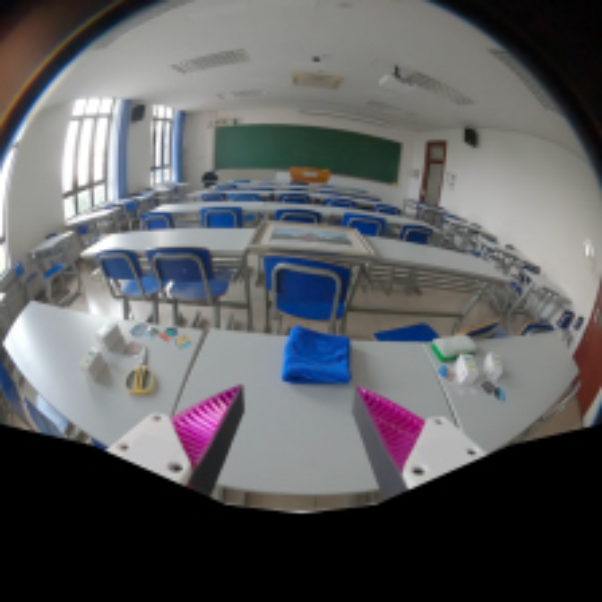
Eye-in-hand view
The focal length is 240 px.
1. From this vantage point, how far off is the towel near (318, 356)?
Looks like 52.5 centimetres.
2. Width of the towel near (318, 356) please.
The towel near (318, 356): about 14.9 centimetres.
